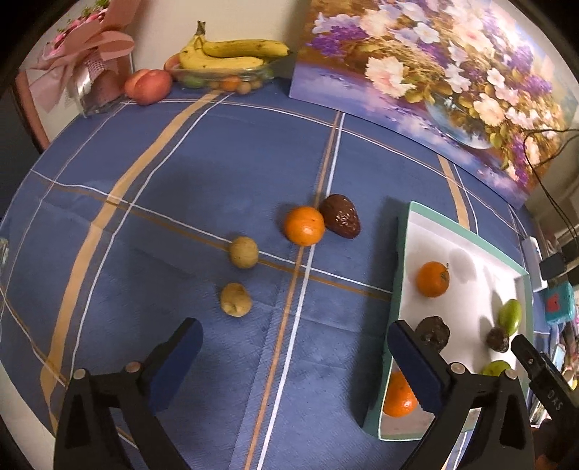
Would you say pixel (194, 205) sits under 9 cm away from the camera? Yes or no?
No.
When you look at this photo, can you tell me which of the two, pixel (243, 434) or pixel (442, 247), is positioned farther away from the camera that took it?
Pixel (442, 247).
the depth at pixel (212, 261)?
18.3 cm.
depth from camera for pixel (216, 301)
17.0 cm.
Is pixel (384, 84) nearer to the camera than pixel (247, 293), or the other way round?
Pixel (247, 293).
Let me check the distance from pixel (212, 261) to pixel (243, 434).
14.8 cm.
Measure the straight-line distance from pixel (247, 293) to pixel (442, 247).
22.7 cm.
